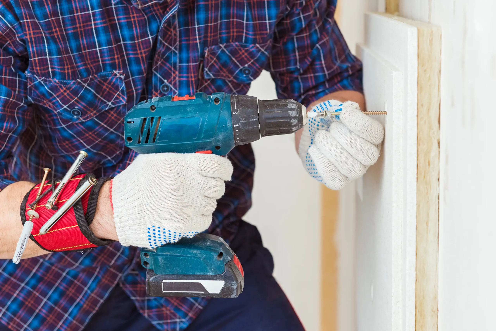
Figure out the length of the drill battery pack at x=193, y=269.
10.9 cm.
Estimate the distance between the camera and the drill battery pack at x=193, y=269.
72.3 cm.
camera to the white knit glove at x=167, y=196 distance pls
67.0 cm.
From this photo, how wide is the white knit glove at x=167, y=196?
9.5 cm.
